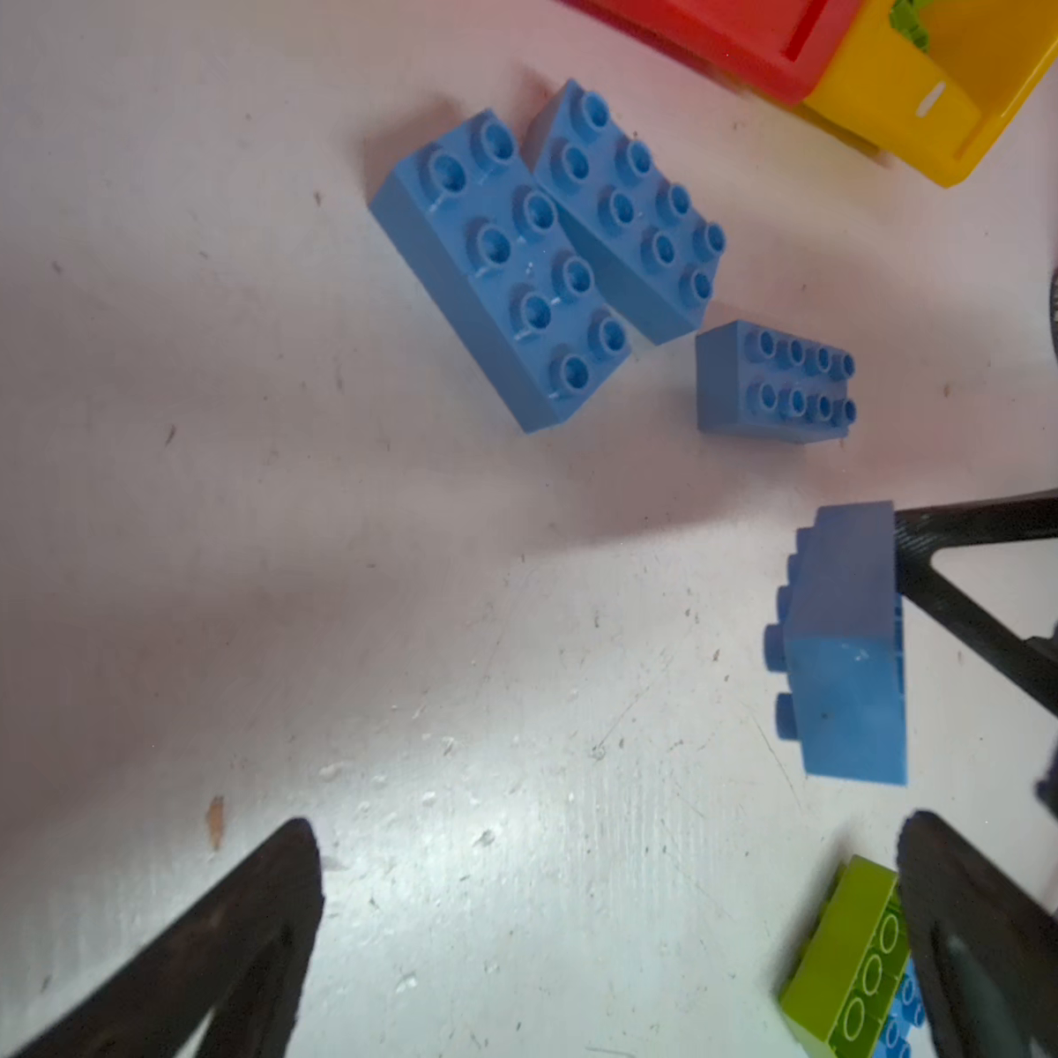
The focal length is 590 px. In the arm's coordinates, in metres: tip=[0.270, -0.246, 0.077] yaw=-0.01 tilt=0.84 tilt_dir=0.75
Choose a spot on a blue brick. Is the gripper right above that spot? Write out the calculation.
Blue brick: at (463, 211)
Spot straight below the gripper: (434, 755)
Gap right in the picture ≈ -0.005 m, ignoring height (the point only appears right of the landing spot because of the viewpoint)
Gap up in the picture ≈ 0.119 m
Picture right, in the arm's axes = (cos(yaw), sin(yaw)) = (cos(-0.01), sin(-0.01)) = (1.000, -0.010)
Picture up, in the arm's axes = (-sin(yaw), cos(yaw)) = (0.010, 1.000)
Move = gap right × picture right + gap up × picture up = -0.005 × (1.000, -0.010) + 0.119 × (0.010, 1.000) = (-0.004, 0.119) m
Target = tip + move = (0.270, -0.246) + (-0.004, 0.119) = (0.266, -0.127) m
Length of the move = √((-0.004)² + 0.119²) = 0.119 m
Lined up (within 0.02 m)? 0.119 ≥ 0.02, so no
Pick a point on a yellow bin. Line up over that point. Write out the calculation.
Yellow bin: at (933, 108)
Spot straight below the gripper: (434, 755)
Gap right in the picture ≈ 0.178 m
Gap up in the picture ≈ 0.211 m
Picture right, in the arm's axes = (cos(yaw), sin(yaw)) = (cos(-0.01), sin(-0.01)) = (1.000, -0.010)
Picture up, in the arm's axes = (-sin(yaw), cos(yaw)) = (0.010, 1.000)
Move = gap right × picture right + gap up × picture up = 0.178 × (1.000, -0.010) + 0.211 × (0.010, 1.000) = (0.180, 0.209) m
Target = tip + move = (0.270, -0.246) + (0.180, 0.209) = (0.450, -0.037) m
Length of the move = √(0.180² + 0.209²) = 0.276 m
Lined up to begin with (within 0.02 m)? 0.276 ≥ 0.02, so no
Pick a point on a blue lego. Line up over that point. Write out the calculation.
Blue lego: at (768, 380)
Spot straight below the gripper: (434, 755)
Gap right in the picture ≈ 0.101 m
Gap up in the picture ≈ 0.100 m
Picture right, in the arm's axes = (cos(yaw), sin(yaw)) = (cos(-0.01), sin(-0.01)) = (1.000, -0.010)
Picture up, in the arm's axes = (-sin(yaw), cos(yaw)) = (0.010, 1.000)
Move = gap right × picture right + gap up × picture up = 0.101 × (1.000, -0.010) + 0.100 × (0.010, 1.000) = (0.102, 0.099) m
Target = tip + move = (0.270, -0.246) + (0.102, 0.099) = (0.372, -0.147) m
Length of the move = √(0.102² + 0.099²) = 0.142 m
Lined up to begin with (within 0.02 m)? 0.142 ≥ 0.02, so no
